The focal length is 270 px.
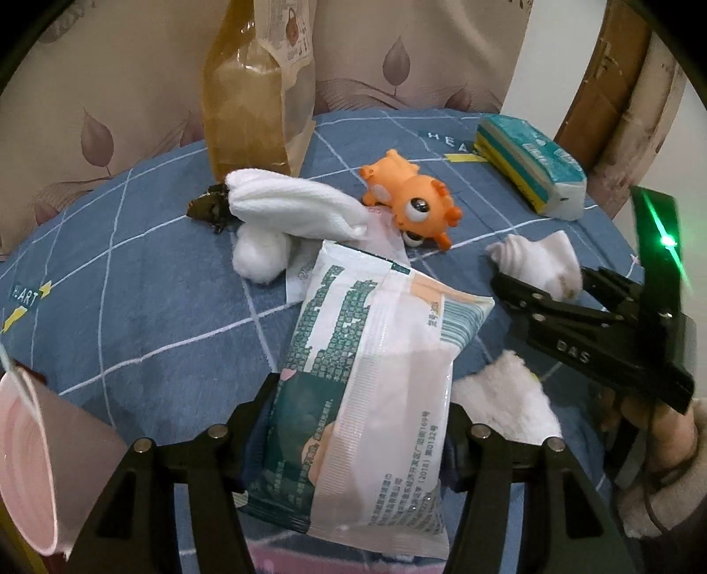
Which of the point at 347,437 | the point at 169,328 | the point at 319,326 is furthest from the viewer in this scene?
the point at 169,328

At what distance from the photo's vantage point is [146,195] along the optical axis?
0.216 m

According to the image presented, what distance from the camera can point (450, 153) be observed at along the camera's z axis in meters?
0.295

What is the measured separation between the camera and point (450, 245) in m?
0.197

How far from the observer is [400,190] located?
0.178 meters

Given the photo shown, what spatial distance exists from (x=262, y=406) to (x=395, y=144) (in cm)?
31.8

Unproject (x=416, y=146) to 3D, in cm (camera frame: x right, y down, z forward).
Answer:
(8.5, -19.8, 29.1)

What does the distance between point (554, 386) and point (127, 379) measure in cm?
29.6

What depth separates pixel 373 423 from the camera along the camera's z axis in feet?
0.261

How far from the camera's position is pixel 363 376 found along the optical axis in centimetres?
8.9

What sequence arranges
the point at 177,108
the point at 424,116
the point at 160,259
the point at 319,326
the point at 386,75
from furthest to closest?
the point at 424,116 → the point at 386,75 → the point at 177,108 → the point at 160,259 → the point at 319,326

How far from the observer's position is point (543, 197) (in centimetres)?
23.2

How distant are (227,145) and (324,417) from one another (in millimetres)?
213

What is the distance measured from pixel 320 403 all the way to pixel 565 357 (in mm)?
135

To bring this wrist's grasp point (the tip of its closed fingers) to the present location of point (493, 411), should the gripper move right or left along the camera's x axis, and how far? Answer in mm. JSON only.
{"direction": "right", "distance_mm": 70}

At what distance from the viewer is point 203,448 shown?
6.3 cm

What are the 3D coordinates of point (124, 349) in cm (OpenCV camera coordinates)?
(-15.5, 3.1, 13.8)

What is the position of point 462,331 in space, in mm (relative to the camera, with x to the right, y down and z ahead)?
(43, 10, 95)

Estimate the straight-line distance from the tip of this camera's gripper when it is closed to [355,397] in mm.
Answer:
45

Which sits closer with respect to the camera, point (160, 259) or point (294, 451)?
point (294, 451)

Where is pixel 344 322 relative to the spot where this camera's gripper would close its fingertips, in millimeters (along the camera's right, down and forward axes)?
(-1, -28, -27)

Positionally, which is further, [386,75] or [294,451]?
[386,75]

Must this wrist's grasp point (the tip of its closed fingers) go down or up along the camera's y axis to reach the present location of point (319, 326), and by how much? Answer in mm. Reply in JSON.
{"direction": "up", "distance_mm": 26}

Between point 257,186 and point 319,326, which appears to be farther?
point 257,186

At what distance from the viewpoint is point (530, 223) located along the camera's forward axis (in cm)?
24.4

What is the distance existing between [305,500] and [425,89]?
53.7 centimetres

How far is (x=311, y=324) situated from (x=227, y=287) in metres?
0.095
